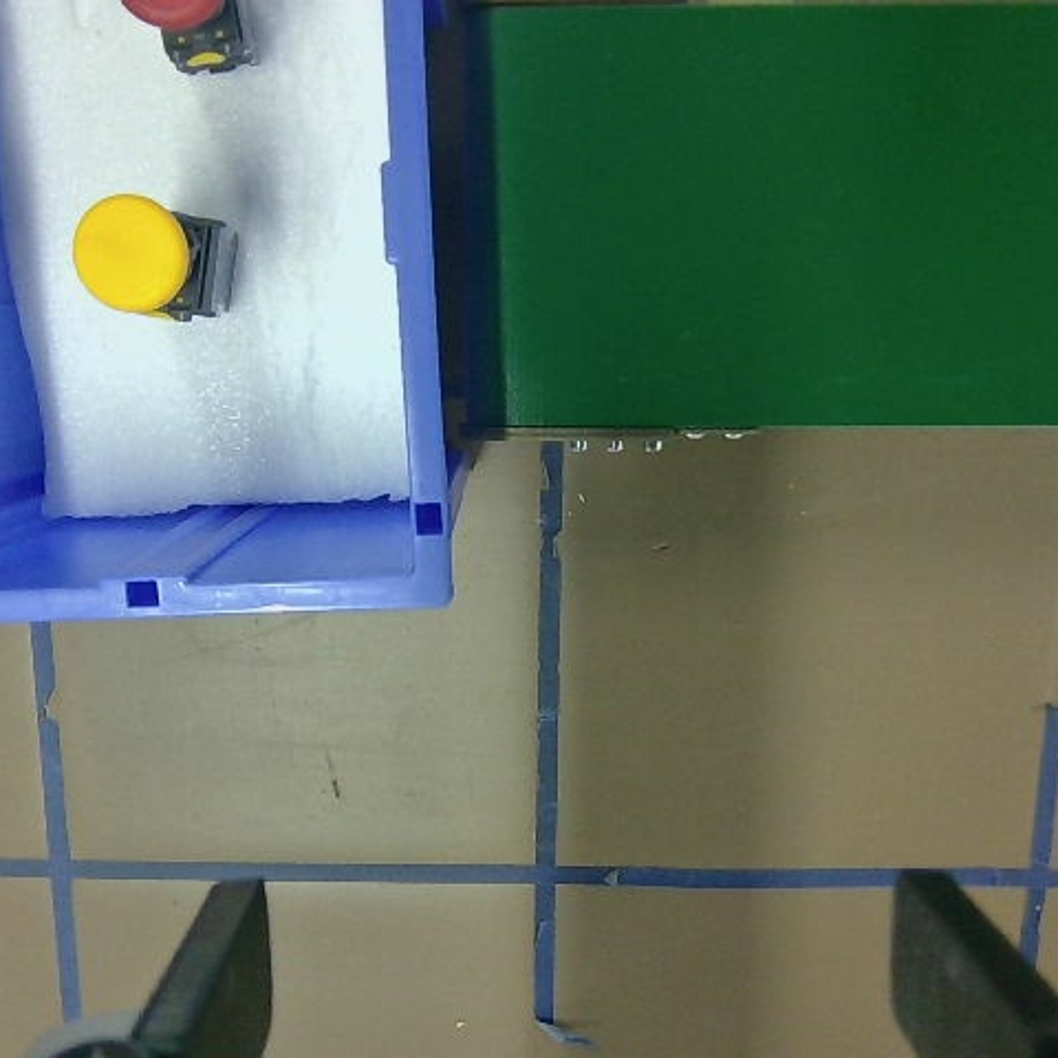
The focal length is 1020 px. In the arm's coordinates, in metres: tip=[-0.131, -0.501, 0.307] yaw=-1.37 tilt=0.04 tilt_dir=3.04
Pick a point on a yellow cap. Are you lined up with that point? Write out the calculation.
Yellow cap: at (131, 243)
Where the gripper would land: (532, 554)
Gap right in the image: about -0.134 m
Gap up in the image: about 0.128 m
Image right, in the arm's axes = (cos(yaw), sin(yaw)) = (cos(-1.37), sin(-1.37)) = (0.199, -0.980)
Image up, in the arm's axes = (-sin(yaw), cos(yaw)) = (0.980, 0.199)
Move = gap right * image right + gap up * image up = -0.134 * (0.199, -0.980) + 0.128 * (0.980, 0.199) = (0.099, 0.157) m
Target = tip + move = (-0.131, -0.501) + (0.099, 0.157) = (-0.032, -0.344) m
Length of the move = sqrt(0.099^2 + 0.157^2) = 0.186 m
Lined up (within 0.02 m)? 0.186 >= 0.02, so no
